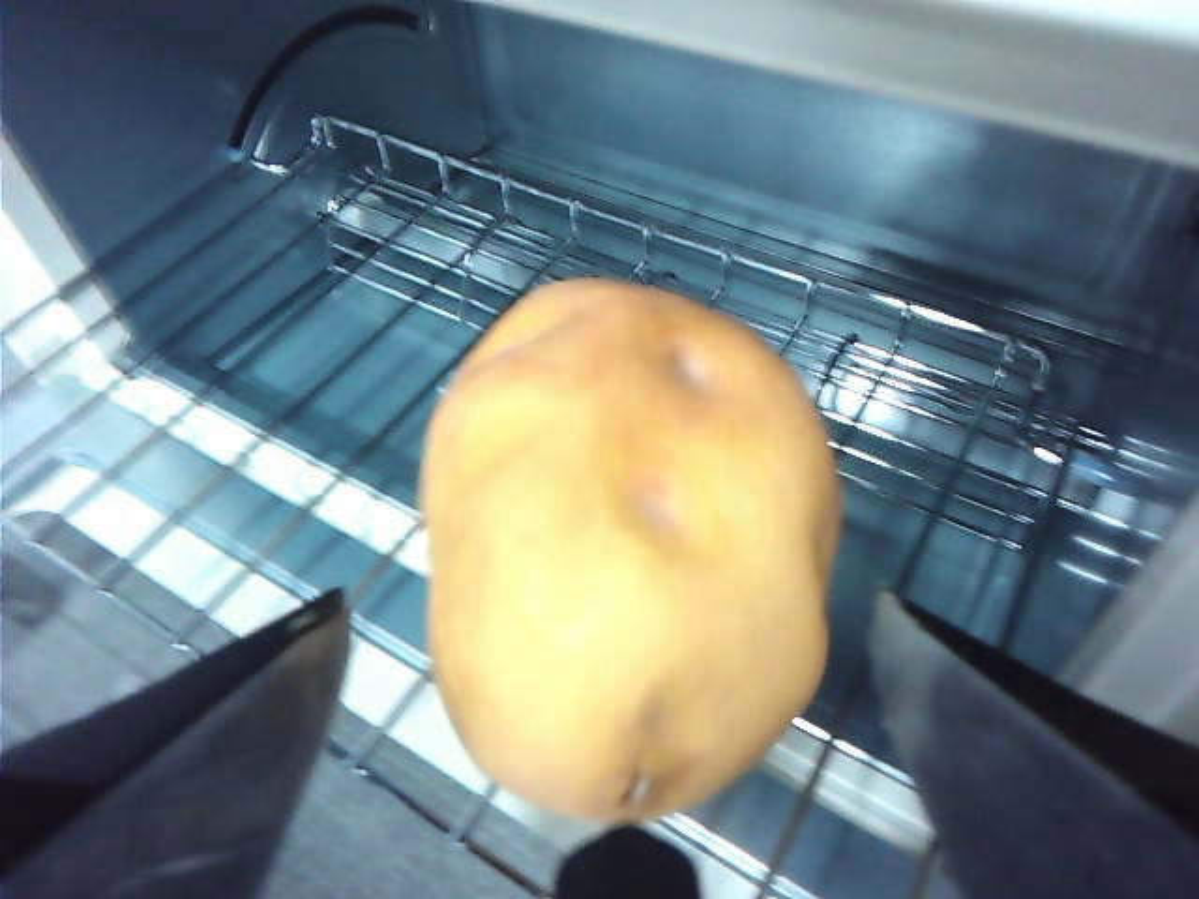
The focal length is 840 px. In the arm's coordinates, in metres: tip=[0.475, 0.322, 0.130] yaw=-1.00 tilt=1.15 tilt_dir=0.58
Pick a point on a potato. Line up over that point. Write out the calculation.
Potato: at (634, 547)
Spot straight below the gripper: (613, 609)
Offset right in the picture ~ 0.002 m
Offset up in the picture ~ -0.008 m (as if seen from straight overhead; perspective puts the point's pixel above the landing spot)
Picture right, in the arm's axes = (cos(yaw), sin(yaw)) = (cos(-1.00), sin(-1.00)) = (0.540, -0.841)
Picture up, in the arm's axes = (-sin(yaw), cos(yaw)) = (0.841, 0.540)
Move = offset right * picture right + offset up * picture up = 0.002 * (0.540, -0.841) + (-0.008) * (0.841, 0.540) = (-0.006, -0.006) m
New position = tip + move = (0.475, 0.322) + (-0.006, -0.006) = (0.469, 0.316) m
Distance to move = sqrt((-0.006)**2 + (-0.006)**2) = 0.008 m
Already lined up (within 0.02 m)? 0.008 < 0.02, so yes
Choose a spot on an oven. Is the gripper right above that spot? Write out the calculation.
Oven: at (785, 132)
Spot straight below the gripper: (613, 609)
Offset right in the picture ~ 0.059 m
Offset up in the picture ~ 0.218 m
Picture right, in the arm's axes = (cos(yaw), sin(yaw)) = (cos(-1.00), sin(-1.00)) = (0.540, -0.841)
Picture up, in the arm's axes = (-sin(yaw), cos(yaw)) = (0.841, 0.540)
Move = offset right * picture right + offset up * picture up = 0.059 * (0.540, -0.841) + 0.218 * (0.841, 0.540) = (0.215, 0.068) m
New position = tip + move = (0.475, 0.322) + (0.215, 0.068) = (0.690, 0.390) m
Distance to move = sqrt(0.215**2 + 0.068**2) = 0.225 m
Lined up (within 0.02 m)? 0.225 >= 0.02, so no
